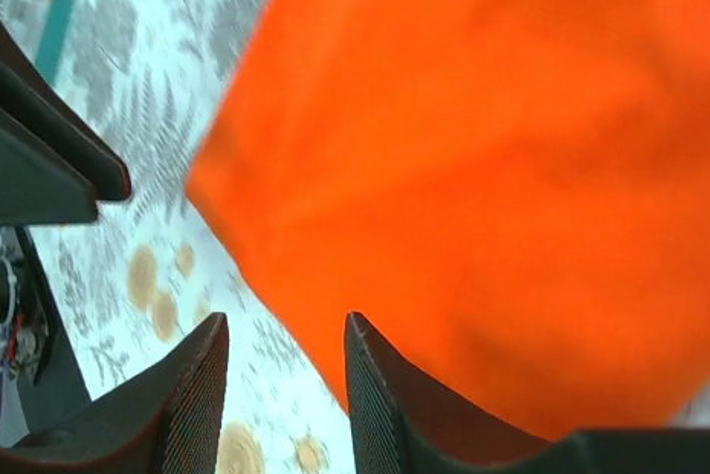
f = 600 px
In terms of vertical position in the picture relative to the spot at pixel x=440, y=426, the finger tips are further up.
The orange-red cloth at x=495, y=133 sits 8 cm from the gripper's fingertips.
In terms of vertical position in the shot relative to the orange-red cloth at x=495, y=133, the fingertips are further down.
